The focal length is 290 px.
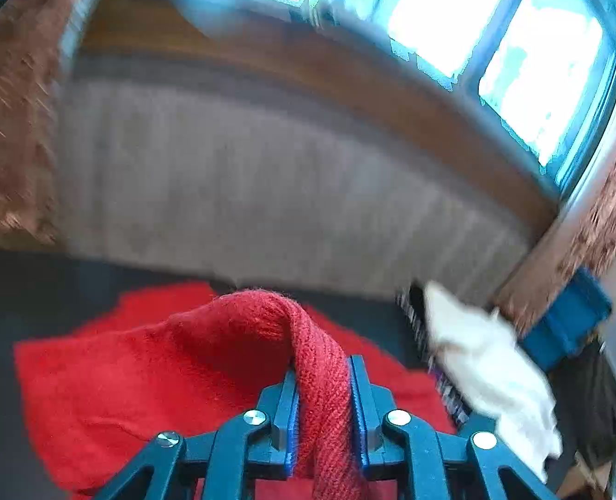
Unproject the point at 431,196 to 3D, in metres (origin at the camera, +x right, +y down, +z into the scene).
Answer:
(0.273, -0.124, 0.587)

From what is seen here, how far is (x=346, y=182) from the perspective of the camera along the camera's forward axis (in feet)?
1.73

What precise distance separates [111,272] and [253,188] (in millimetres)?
276

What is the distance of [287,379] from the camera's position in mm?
90

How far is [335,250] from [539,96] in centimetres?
76.4

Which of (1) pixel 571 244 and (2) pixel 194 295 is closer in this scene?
(2) pixel 194 295

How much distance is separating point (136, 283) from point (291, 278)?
1.186 feet

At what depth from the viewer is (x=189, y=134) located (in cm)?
40.6

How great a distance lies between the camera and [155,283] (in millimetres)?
334

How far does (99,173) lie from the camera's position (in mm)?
384

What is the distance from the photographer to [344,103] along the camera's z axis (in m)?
0.45

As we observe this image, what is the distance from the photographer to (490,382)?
0.30 metres

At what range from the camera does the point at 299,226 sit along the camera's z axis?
0.56m

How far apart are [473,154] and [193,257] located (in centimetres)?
64.7

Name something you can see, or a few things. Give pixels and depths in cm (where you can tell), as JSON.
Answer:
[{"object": "window", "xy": [539, 71]}, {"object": "sweater", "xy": [114, 380], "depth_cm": 17.8}]

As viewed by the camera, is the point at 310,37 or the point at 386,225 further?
the point at 386,225

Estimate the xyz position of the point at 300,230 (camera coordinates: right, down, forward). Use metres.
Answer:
(-0.015, -0.039, 0.565)
